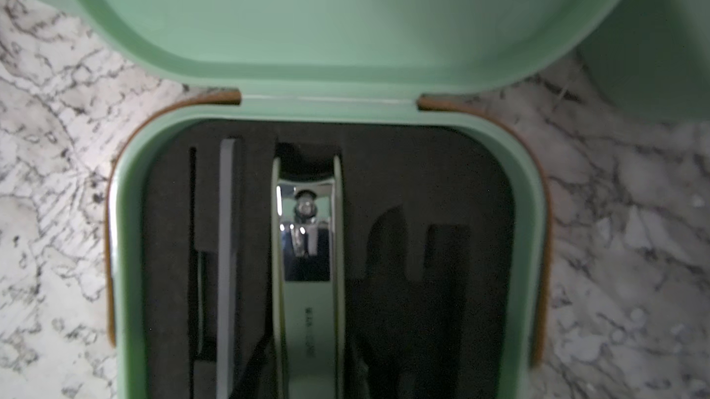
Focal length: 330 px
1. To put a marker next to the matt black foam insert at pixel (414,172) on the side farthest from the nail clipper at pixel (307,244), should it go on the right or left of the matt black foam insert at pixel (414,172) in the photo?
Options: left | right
right
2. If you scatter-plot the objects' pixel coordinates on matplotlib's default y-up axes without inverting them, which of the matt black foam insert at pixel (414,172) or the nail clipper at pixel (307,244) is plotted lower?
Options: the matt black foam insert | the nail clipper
the matt black foam insert
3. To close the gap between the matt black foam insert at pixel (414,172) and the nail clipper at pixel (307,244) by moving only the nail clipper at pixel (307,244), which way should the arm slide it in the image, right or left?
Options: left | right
right
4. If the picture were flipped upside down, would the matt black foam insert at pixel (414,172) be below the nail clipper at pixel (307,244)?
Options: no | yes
yes
